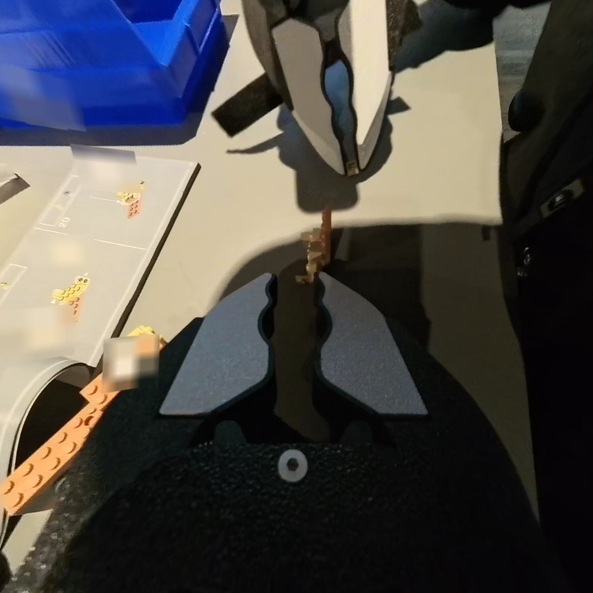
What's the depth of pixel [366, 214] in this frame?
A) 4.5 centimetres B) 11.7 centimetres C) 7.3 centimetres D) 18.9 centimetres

D)

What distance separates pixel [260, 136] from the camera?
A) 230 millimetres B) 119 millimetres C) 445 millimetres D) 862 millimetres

A)

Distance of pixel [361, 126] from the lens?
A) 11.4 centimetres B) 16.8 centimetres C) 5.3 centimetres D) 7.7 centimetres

B)

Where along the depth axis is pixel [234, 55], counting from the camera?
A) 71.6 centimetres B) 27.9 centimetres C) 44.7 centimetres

B)

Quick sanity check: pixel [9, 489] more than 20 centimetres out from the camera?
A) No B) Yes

A)

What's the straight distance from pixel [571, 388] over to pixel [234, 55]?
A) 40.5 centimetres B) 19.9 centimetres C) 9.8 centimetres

A)

